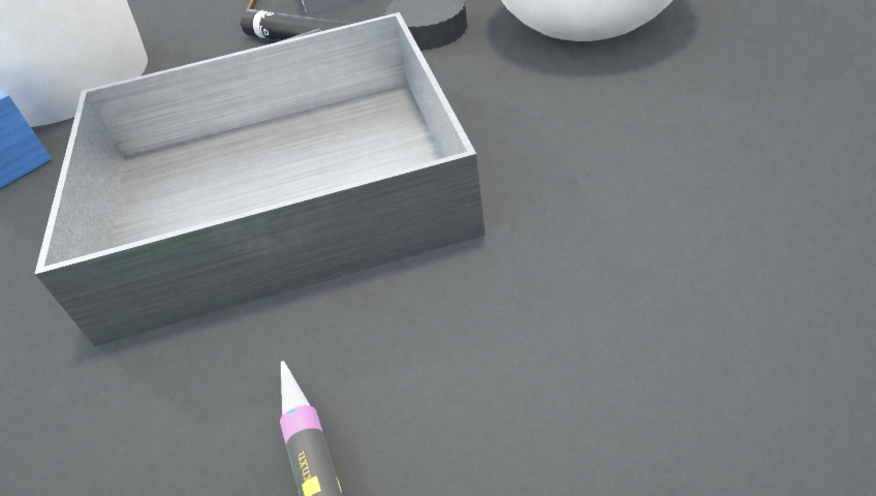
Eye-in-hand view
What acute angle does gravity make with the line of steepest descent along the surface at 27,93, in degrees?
5
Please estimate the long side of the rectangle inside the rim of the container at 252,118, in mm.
131
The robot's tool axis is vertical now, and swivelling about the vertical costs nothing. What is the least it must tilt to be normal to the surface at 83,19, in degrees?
87
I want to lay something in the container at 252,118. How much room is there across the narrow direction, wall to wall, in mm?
106
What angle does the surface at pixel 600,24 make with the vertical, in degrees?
31
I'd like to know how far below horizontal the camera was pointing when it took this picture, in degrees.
44
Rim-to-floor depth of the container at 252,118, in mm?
33
